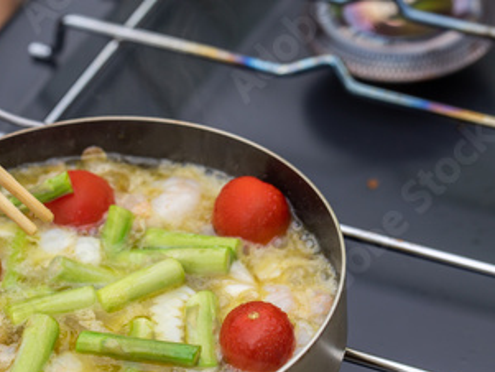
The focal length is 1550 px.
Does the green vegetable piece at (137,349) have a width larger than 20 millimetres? no
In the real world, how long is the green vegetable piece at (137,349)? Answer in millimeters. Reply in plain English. It comes to about 42 millimetres.
